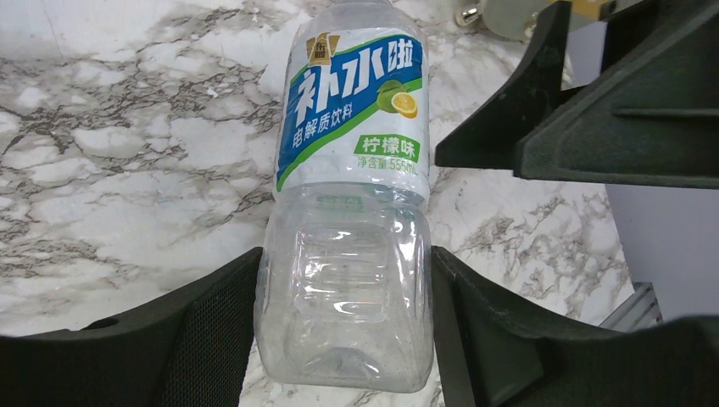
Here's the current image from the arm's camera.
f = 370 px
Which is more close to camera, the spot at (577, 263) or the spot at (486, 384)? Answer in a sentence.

From the camera's viewpoint, the closer of the spot at (577, 263) and the spot at (486, 384) is the spot at (486, 384).

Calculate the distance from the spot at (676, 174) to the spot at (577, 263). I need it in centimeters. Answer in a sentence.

Between the spot at (676, 174) and the spot at (577, 263), the distance is 51.2 centimetres.

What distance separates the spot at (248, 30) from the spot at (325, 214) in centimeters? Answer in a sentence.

The distance from the spot at (248, 30) to the spot at (325, 214) is 26.8 centimetres.

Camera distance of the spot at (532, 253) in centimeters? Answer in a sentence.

The camera is separated from the spot at (532, 253) by 50.5 centimetres.

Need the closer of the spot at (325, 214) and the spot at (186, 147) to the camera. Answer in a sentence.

Between the spot at (325, 214) and the spot at (186, 147), the one more in the foreground is the spot at (325, 214).

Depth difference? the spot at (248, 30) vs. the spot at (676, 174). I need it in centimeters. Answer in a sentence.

Taking the spot at (676, 174) as the reference, the spot at (248, 30) is farther away by 20.1 centimetres.

